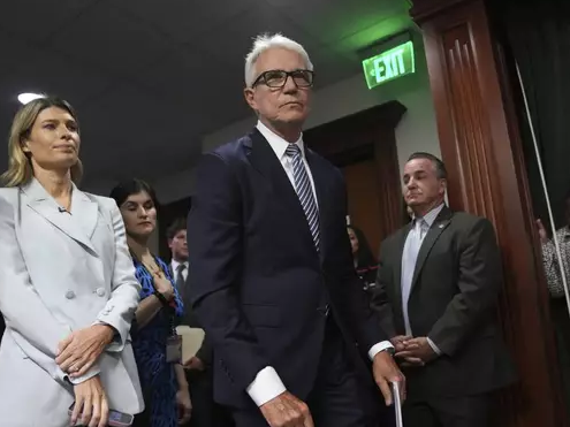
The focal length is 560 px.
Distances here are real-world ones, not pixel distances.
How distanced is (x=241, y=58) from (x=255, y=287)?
287cm

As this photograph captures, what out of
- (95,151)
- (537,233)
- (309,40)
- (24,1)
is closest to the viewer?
(537,233)

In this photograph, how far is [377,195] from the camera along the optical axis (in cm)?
388

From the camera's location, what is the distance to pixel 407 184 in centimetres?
216

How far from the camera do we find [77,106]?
13.8ft

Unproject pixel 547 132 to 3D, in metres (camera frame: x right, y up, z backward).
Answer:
(1.11, 0.34, -2.36)

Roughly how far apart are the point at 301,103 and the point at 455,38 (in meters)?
1.55

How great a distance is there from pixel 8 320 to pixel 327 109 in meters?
3.24

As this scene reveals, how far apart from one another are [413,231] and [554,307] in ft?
2.29

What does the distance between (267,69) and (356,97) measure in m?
2.84

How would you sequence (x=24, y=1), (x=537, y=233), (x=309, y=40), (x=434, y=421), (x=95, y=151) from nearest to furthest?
1. (x=434, y=421)
2. (x=537, y=233)
3. (x=24, y=1)
4. (x=309, y=40)
5. (x=95, y=151)

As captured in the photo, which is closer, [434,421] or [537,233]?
[434,421]

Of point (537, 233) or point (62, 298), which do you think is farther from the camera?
point (537, 233)

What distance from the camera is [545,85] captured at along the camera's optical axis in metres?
2.37

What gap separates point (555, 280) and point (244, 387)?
170 centimetres

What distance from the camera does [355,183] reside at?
159 inches

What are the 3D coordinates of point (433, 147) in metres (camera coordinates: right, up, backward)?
(0.92, 0.41, -3.49)

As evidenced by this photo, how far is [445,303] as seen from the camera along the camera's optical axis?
192 centimetres

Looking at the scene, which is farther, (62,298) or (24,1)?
(24,1)

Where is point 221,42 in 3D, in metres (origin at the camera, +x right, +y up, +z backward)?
(-0.39, 1.06, -3.48)

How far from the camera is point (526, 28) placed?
2408 millimetres

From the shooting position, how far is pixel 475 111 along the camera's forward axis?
2.36 meters

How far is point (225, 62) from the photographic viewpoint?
3.73 m
